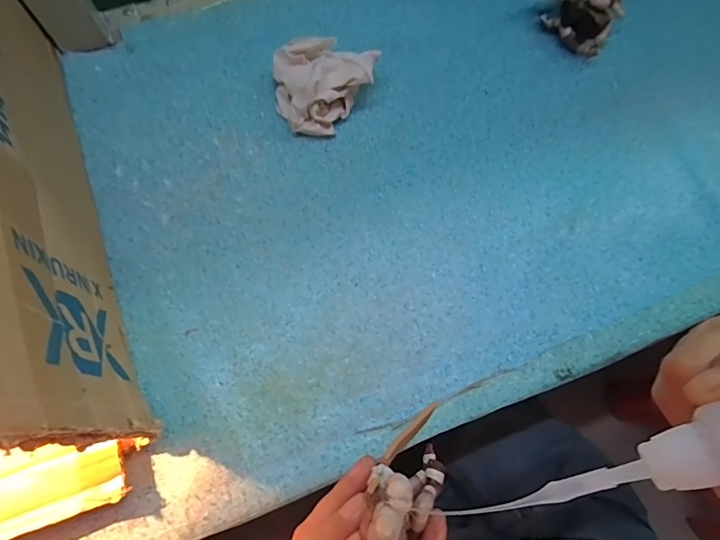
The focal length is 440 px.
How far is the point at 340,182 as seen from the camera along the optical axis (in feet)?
1.17

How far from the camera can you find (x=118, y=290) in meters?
0.32

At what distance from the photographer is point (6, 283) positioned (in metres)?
0.19

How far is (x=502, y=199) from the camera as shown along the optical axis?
1.167ft

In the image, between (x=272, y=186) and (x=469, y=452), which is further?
(x=469, y=452)

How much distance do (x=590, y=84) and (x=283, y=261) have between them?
0.31 meters

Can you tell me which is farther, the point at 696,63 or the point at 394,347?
the point at 696,63

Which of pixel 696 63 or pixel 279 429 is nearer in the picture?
pixel 279 429

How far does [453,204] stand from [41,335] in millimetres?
280

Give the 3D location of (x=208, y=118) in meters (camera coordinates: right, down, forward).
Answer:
(-0.126, -0.126, 0.370)

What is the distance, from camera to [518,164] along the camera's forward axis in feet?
1.21

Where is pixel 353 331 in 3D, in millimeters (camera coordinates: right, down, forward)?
(-4, 44, 317)

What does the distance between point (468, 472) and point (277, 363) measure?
0.926ft

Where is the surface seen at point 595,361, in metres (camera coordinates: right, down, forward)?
(0.168, 0.065, 0.316)

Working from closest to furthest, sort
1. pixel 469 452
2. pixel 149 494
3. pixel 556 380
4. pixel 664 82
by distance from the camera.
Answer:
pixel 149 494 < pixel 556 380 < pixel 664 82 < pixel 469 452

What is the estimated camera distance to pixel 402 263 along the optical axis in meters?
0.34

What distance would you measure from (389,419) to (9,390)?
210 millimetres

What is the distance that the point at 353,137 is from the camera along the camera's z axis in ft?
1.21

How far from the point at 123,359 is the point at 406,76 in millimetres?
317

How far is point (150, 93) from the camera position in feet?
1.24

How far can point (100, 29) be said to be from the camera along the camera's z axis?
37.9 centimetres

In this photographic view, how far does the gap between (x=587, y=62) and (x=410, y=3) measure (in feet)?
0.55

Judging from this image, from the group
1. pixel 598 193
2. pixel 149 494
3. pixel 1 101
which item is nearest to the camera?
pixel 1 101
